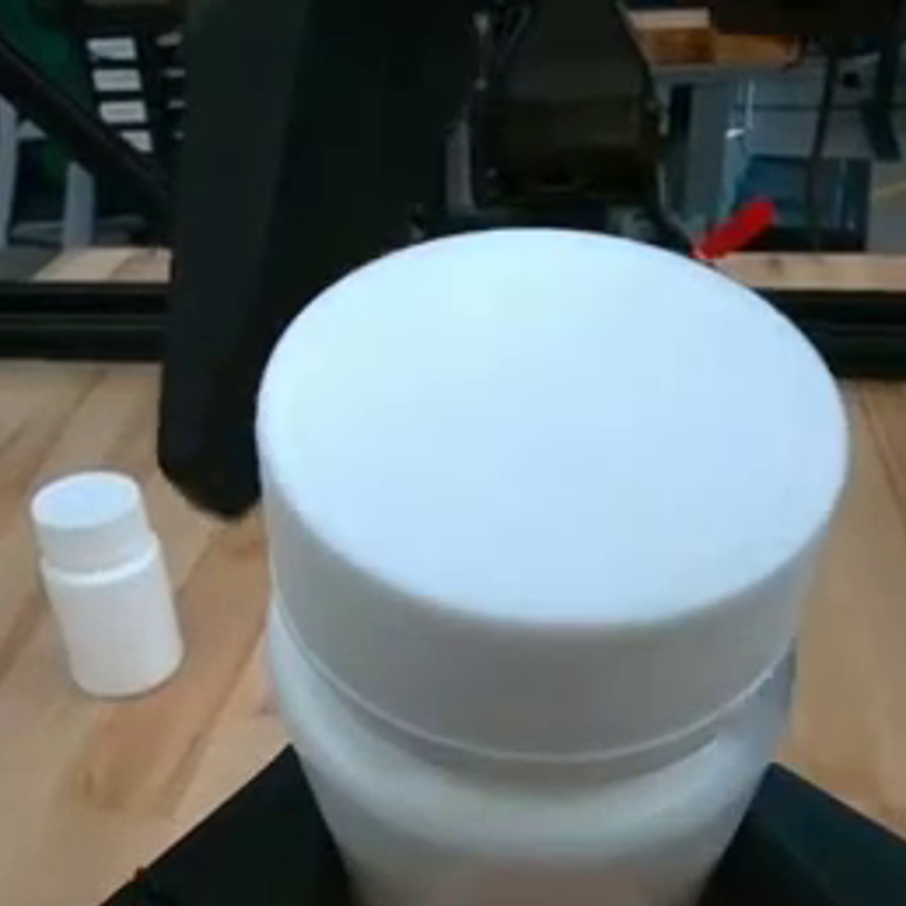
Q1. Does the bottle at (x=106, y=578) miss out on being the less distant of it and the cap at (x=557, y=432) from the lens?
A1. yes

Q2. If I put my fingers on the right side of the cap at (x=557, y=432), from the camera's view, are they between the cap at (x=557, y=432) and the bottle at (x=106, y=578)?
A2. no

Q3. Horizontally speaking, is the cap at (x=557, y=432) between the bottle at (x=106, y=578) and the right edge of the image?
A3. yes

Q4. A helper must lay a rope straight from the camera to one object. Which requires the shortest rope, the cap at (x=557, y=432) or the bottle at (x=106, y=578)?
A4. the cap

